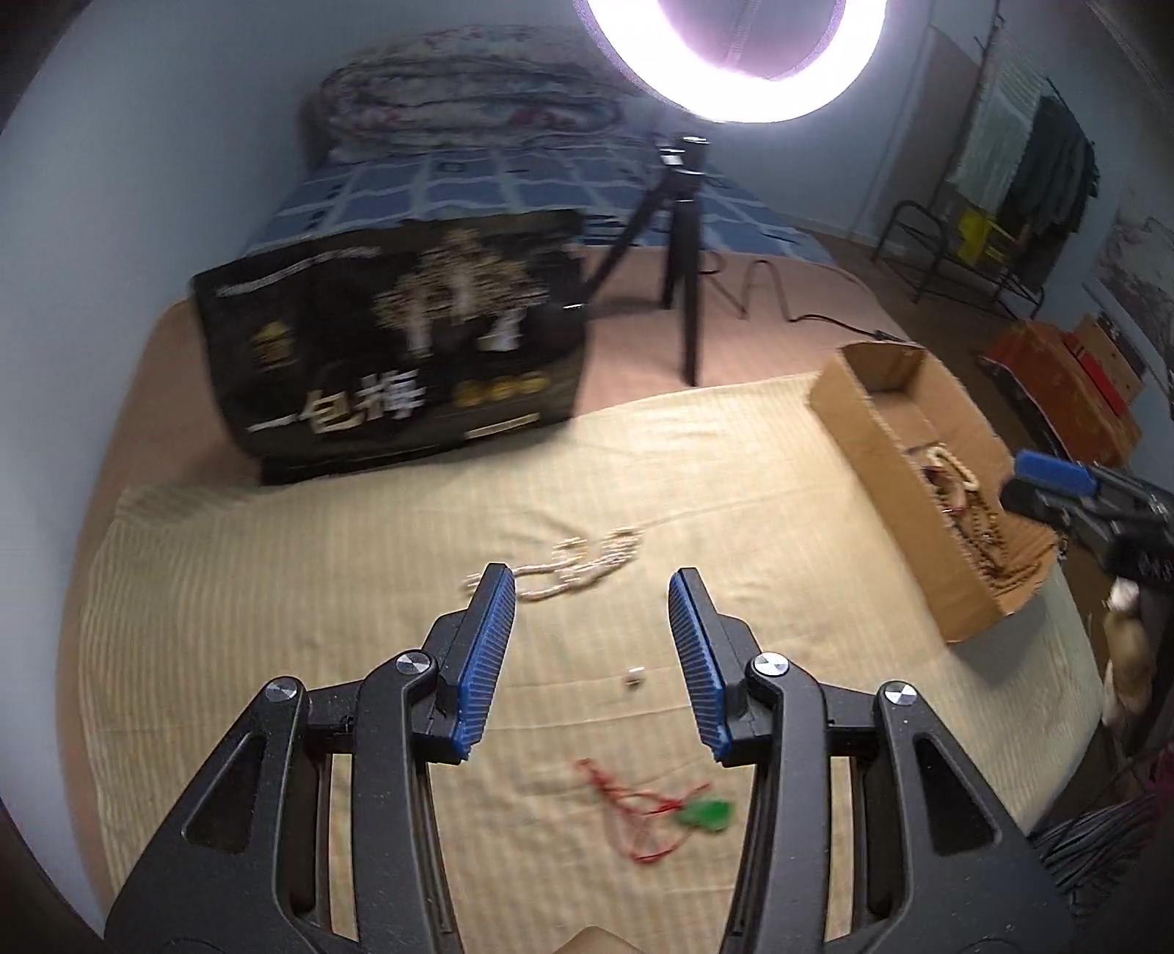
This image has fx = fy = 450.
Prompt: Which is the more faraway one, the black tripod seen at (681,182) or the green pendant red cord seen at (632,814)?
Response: The black tripod, it's more distant.

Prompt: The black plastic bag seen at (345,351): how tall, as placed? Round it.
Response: I'd say 0.14 meters.

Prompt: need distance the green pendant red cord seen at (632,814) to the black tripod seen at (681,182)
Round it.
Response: Approximately 0.40 meters.

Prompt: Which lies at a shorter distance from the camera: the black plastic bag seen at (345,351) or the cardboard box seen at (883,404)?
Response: The black plastic bag is in front.

